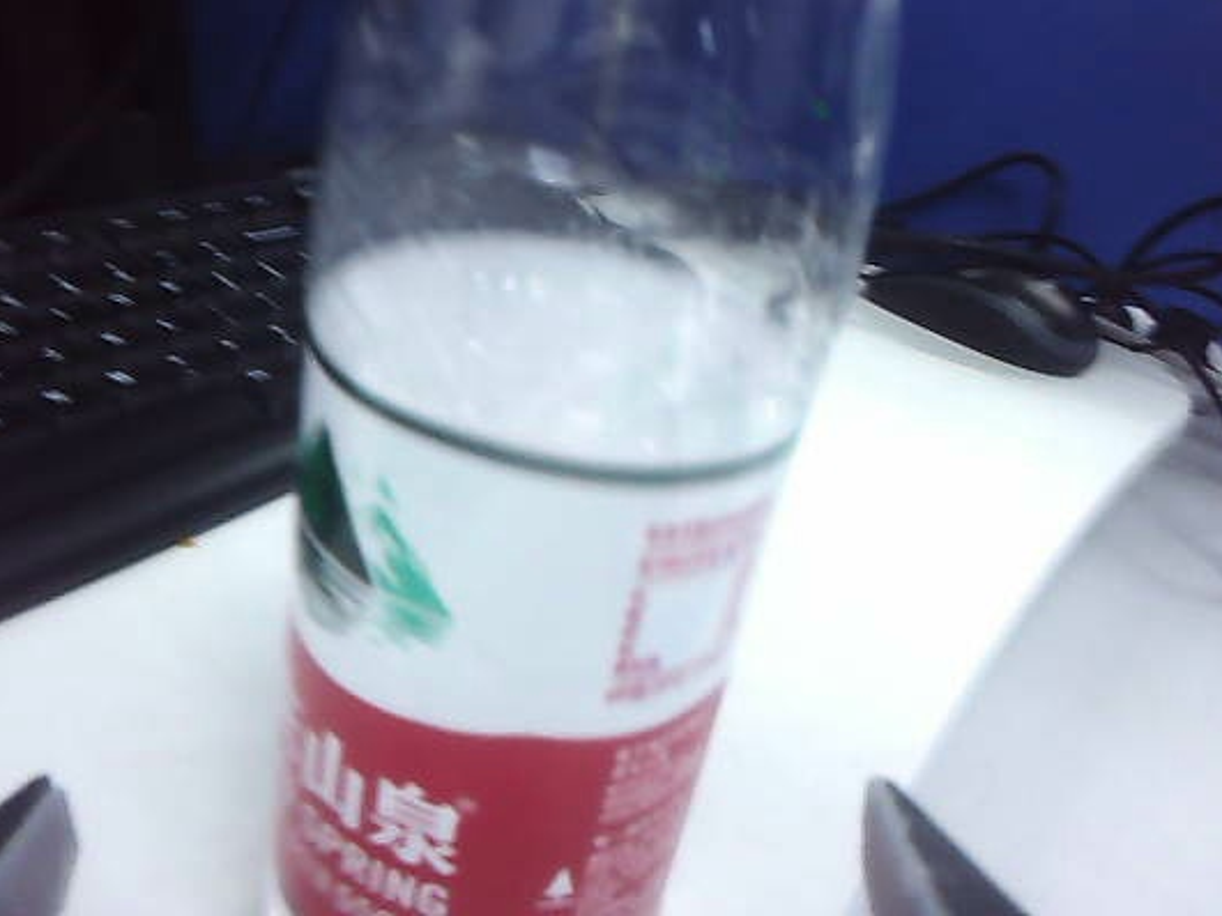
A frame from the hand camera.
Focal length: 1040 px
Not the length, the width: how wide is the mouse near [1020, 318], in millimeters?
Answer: 39 millimeters
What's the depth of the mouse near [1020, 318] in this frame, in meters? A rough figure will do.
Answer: 0.47 meters
